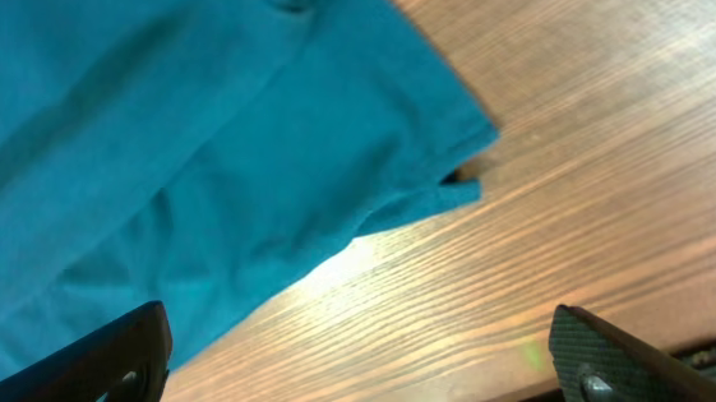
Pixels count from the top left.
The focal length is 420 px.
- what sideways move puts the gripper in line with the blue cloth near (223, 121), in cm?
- Left by 7.1 cm.
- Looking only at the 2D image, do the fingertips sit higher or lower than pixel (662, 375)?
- Higher.
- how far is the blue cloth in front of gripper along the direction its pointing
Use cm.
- About 12.0 cm.
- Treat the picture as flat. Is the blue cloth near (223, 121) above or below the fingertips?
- Above.
